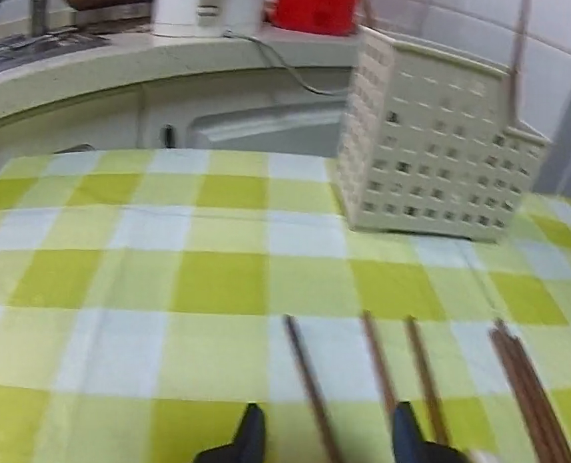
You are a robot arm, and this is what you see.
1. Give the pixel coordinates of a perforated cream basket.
(438, 157)
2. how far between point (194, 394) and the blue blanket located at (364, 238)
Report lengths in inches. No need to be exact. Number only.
Not found.
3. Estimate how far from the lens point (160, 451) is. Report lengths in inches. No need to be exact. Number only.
6
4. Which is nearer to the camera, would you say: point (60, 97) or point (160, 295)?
point (160, 295)
